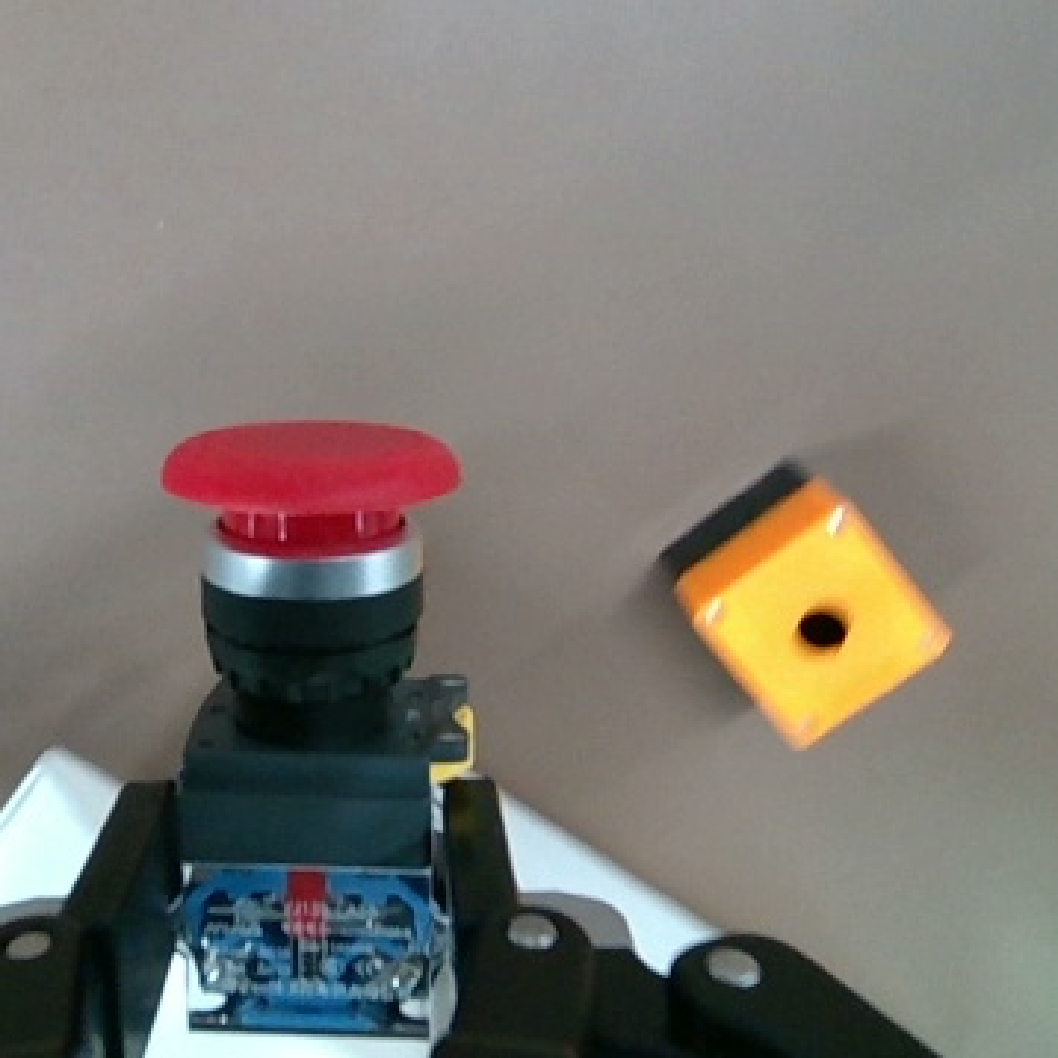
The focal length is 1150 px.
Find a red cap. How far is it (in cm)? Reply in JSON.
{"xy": [294, 486], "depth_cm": 14.3}
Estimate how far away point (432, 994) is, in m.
0.148
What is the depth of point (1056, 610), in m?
0.518
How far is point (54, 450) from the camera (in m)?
0.497
